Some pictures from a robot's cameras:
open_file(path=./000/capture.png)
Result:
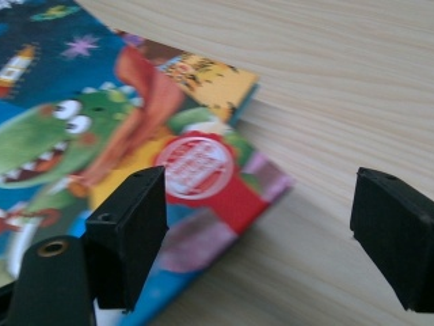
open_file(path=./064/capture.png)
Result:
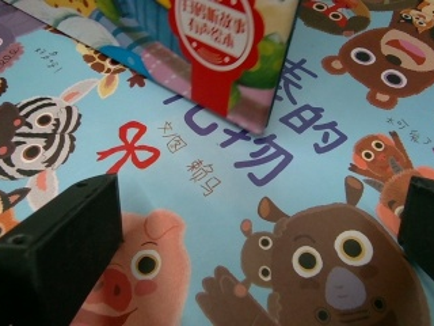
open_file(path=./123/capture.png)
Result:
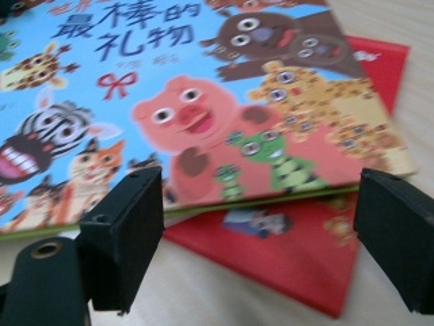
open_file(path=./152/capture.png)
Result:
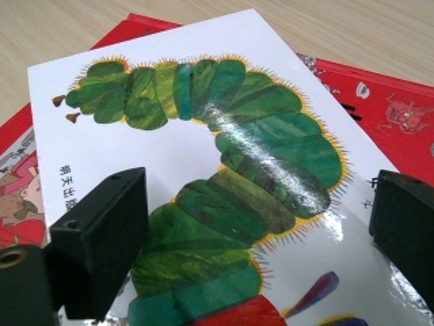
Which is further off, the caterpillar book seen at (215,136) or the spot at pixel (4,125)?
spot at pixel (4,125)
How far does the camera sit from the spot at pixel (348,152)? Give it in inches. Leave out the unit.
4.5
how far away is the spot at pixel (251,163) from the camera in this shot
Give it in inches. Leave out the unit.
4.5
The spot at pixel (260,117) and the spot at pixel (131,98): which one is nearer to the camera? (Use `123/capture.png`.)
spot at pixel (260,117)
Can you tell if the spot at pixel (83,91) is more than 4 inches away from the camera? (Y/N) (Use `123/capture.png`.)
Y
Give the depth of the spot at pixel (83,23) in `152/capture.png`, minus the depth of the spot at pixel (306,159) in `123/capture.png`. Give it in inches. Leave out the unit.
3.6
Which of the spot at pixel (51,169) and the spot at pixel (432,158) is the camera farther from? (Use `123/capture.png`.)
spot at pixel (432,158)
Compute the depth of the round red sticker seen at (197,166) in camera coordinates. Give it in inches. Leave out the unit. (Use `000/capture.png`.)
4.3
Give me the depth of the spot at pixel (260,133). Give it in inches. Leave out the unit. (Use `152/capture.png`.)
4.8
